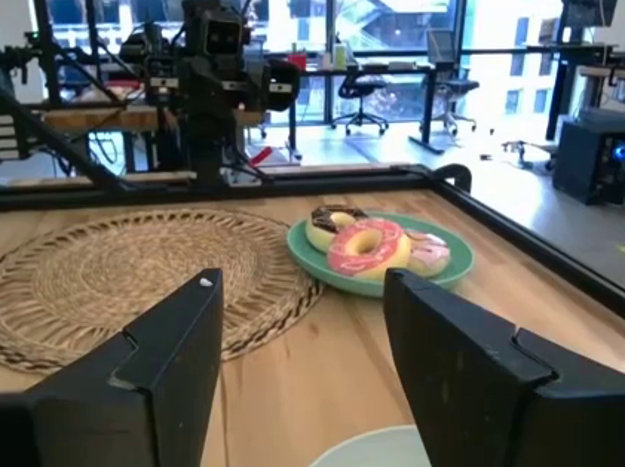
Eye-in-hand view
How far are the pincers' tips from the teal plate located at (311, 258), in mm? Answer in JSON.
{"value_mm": 418}
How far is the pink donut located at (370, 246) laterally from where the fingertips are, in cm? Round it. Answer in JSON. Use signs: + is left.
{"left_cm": -9}
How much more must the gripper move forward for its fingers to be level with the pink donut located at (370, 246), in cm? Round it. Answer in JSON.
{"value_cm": 36}
